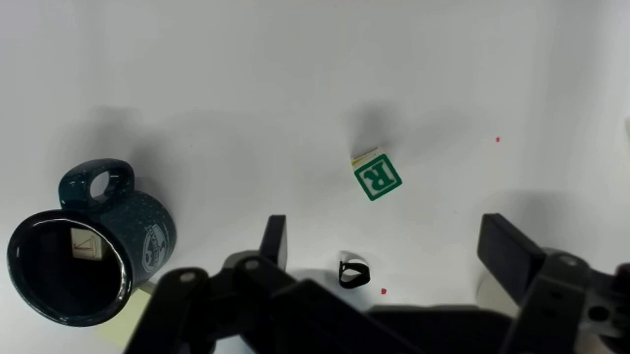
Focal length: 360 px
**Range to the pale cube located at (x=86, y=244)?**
about 34.6 cm

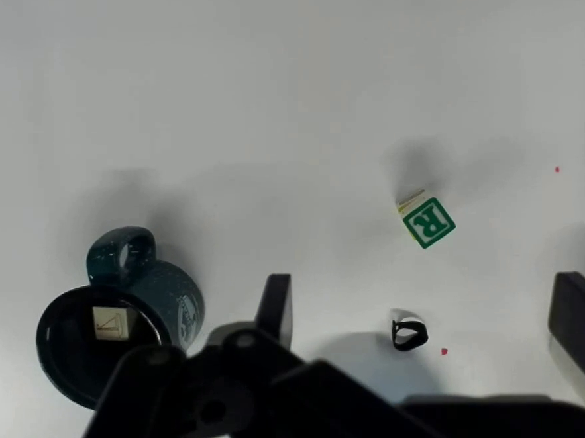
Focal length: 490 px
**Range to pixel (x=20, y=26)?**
about 43.4 cm

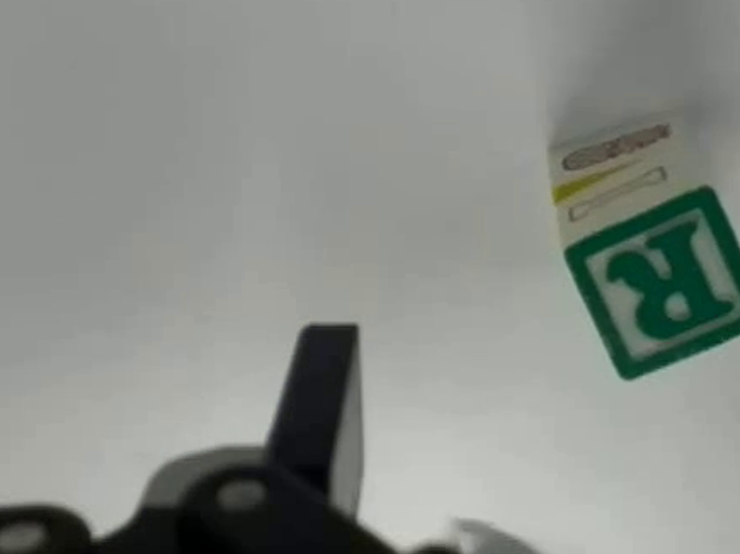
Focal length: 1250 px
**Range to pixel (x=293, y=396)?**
about 13.8 cm

